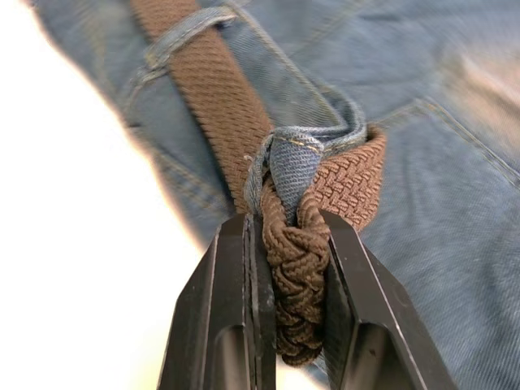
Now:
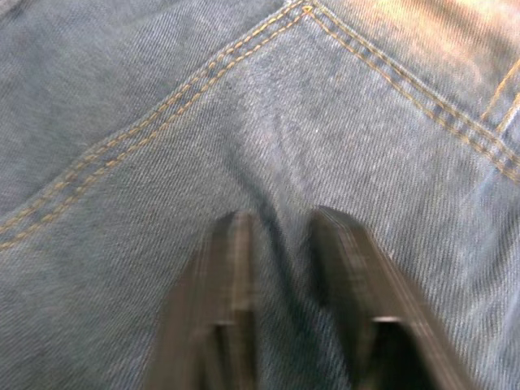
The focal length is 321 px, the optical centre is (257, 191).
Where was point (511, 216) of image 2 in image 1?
out of view
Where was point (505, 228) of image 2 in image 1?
out of view
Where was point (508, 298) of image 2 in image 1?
out of view
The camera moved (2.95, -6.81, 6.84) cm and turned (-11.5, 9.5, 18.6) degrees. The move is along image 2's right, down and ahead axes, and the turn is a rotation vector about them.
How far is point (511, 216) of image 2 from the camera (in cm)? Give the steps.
Match in image 1: out of view, so can't triangulate
Estimated depth: about 9.8 cm
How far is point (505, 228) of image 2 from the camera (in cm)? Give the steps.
Match in image 1: out of view, so can't triangulate
Estimated depth: about 9.6 cm
